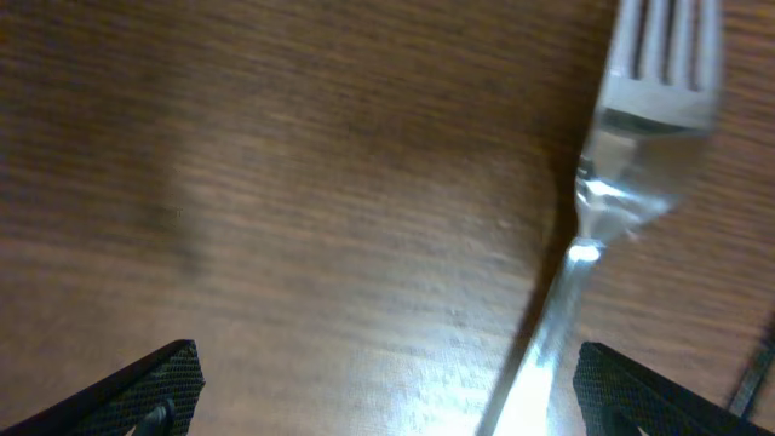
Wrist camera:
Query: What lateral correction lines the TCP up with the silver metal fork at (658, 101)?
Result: 6.0 cm right, roughly.
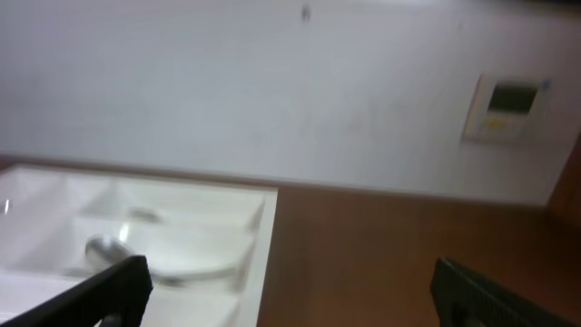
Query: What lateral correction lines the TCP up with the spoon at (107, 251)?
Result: 23.2 cm left, roughly.
